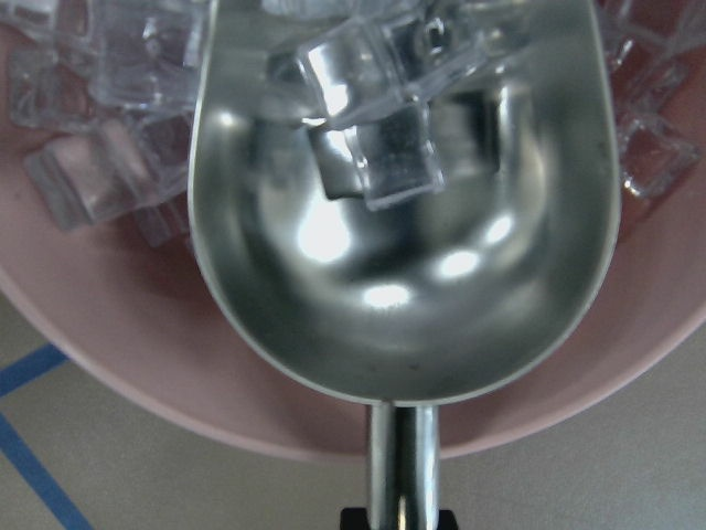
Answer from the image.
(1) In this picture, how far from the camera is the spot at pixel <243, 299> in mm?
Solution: 115 mm.
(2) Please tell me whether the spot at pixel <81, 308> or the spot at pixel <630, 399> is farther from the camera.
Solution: The spot at pixel <630, 399>.
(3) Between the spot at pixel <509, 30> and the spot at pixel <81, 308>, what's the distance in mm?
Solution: 127 mm.
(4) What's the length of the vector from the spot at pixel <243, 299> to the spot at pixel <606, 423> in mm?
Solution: 208 mm.
